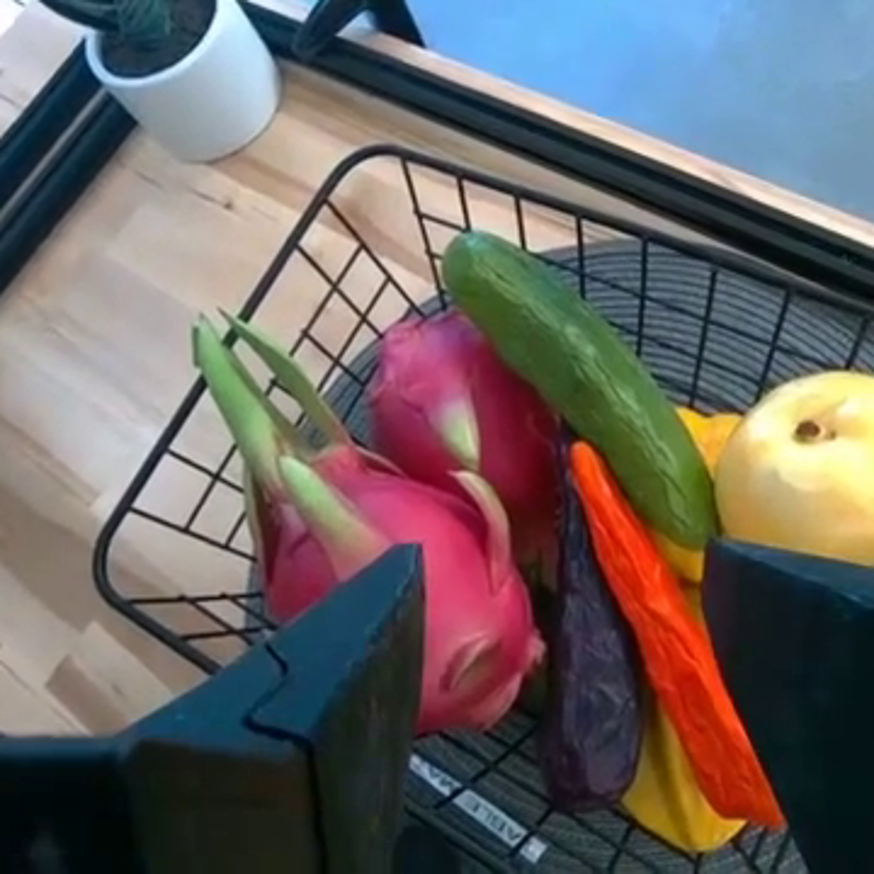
Prompt: hand lined up w/ the green cucumber at pixel 576,377 to within 0.018 metres? Return a boolean.
Response: False

Prompt: How far sideways must you move the gripper to be aligned with the yellow pear at pixel 826,462? Round it.
Response: Right 0.10 metres

Prompt: How far does the arm still need to advance before the fingertips are even with the yellow pear at pixel 826,462? Round it.
Response: About 0.14 metres

Prompt: After a 0.1 metres push forward along its pointing axis, is the end effector still shy of the green cucumber at pixel 576,377? Return a boolean.
Response: True

